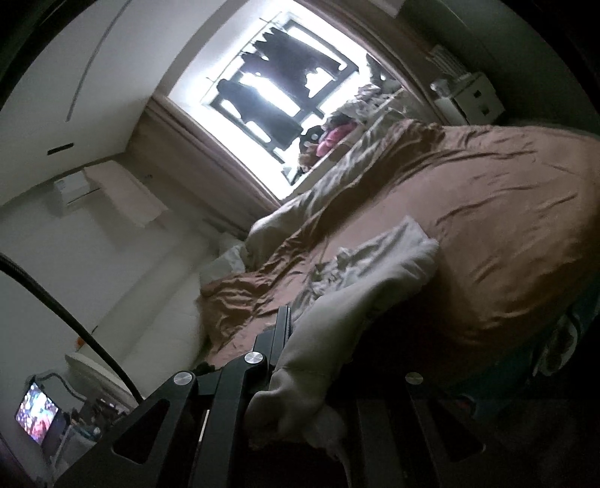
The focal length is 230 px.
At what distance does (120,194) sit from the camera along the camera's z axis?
4.771 ft

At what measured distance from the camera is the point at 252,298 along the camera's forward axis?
4.095ft

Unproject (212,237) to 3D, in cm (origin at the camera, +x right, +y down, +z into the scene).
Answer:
(-81.5, -14.4, 214.4)

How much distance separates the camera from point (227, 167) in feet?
6.038

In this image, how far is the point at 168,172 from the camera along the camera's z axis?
1.923m

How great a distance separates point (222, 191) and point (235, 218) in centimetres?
28.5

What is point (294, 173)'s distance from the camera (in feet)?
7.631

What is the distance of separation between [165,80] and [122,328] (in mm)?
2076

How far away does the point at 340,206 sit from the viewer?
3.453ft

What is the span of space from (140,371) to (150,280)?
0.681m

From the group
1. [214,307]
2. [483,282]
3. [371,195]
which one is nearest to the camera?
[483,282]

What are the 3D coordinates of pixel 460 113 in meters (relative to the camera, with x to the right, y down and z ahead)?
(0.978, -0.838, 0.992)

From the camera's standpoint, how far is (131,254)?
4.743ft

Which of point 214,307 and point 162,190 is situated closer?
point 214,307

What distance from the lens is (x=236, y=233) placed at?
2155 millimetres

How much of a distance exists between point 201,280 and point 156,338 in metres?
0.602

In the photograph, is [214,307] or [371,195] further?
[214,307]

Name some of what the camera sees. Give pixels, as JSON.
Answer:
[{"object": "lit screen", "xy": [36, 417]}, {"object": "bed", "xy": [506, 210]}]
